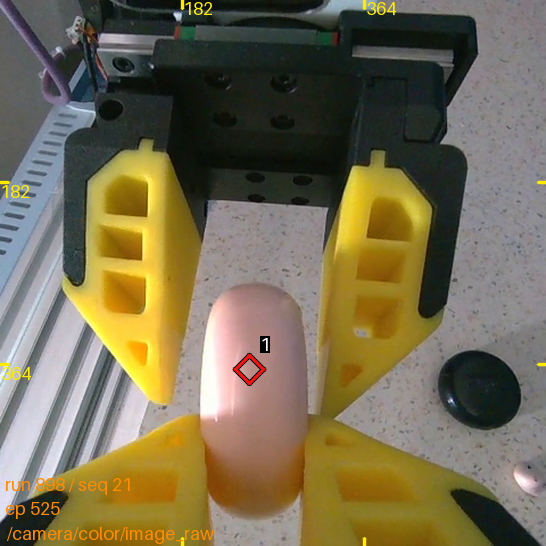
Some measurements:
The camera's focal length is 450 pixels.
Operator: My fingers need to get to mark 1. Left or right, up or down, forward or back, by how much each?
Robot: 0.1 cm to the left / 2.2 cm up / 0.4 cm back
